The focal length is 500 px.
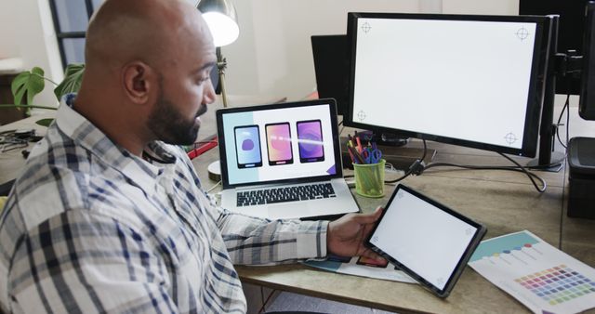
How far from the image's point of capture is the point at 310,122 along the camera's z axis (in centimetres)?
138

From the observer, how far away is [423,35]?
50.5 inches

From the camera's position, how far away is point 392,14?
133 cm

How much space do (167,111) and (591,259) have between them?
81 cm

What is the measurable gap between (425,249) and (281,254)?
0.95 ft

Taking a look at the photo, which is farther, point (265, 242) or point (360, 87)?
point (360, 87)

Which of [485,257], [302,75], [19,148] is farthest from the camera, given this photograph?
[302,75]

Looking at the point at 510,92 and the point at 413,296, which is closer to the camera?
the point at 413,296

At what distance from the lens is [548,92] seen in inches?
49.2

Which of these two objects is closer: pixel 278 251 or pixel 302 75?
pixel 278 251

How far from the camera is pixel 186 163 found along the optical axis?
42.6 inches

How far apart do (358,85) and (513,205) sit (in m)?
0.53

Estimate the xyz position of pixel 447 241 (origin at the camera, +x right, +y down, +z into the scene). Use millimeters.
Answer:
(276, 155, 920)

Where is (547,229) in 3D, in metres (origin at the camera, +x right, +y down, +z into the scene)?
(0.52, 0.15, 1.05)

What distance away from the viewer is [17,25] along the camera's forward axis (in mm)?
4309

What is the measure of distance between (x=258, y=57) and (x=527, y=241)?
2.75 metres

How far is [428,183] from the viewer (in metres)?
1.34

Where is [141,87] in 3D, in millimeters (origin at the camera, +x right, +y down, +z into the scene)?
(-243, -108, 780)

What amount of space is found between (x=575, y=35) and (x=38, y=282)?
1494 millimetres

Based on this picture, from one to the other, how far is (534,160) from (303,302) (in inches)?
46.3

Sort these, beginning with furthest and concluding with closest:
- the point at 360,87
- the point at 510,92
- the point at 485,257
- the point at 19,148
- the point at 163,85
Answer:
1. the point at 19,148
2. the point at 360,87
3. the point at 510,92
4. the point at 485,257
5. the point at 163,85

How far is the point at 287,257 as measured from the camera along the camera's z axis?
1.03 metres

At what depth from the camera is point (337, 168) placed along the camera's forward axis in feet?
4.51
